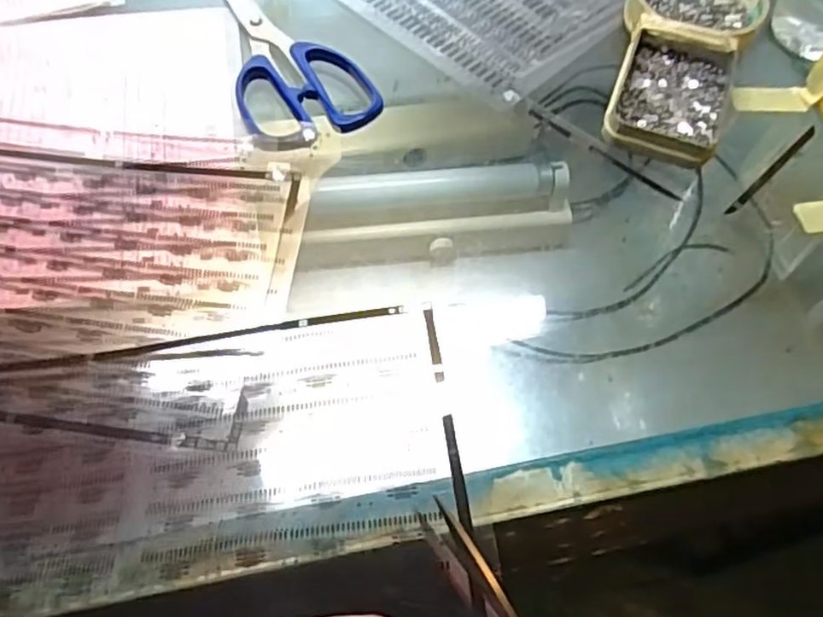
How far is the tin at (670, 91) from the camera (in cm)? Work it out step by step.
Opposite edges: (687, 26), (652, 157)
Physical size ~ 7.9 cm
Size in the image = sqrt((687 - 652)**2 + (157 - 26)**2) = 136 px
Focal length ~ 660 px
Distance from the camera = focal length * physical size / size in the image = 660 * 7.9 / 136 = 38.3 cm
